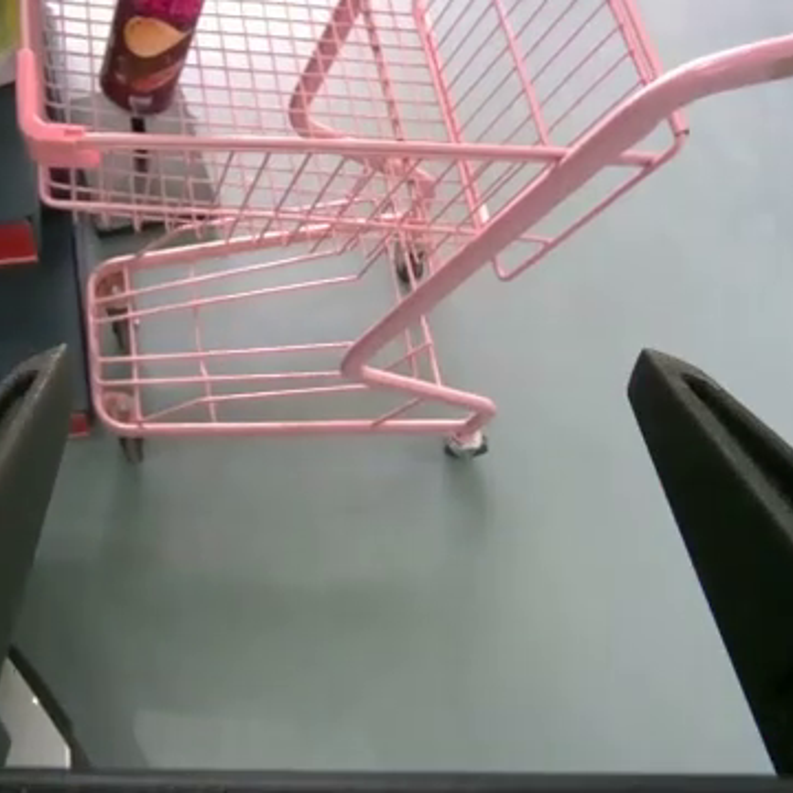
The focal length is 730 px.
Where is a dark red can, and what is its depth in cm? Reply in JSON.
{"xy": [153, 84], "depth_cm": 60.9}
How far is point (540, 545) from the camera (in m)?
1.252
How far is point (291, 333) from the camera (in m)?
1.277
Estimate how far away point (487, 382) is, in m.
1.325
